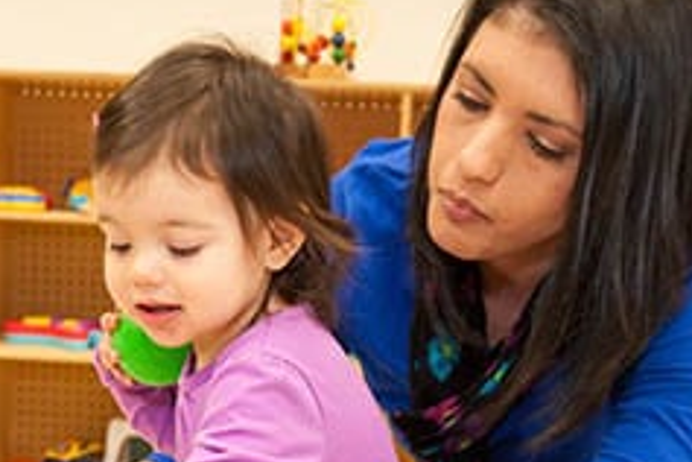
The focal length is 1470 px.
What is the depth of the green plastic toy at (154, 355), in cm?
145.9
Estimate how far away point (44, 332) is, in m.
4.098
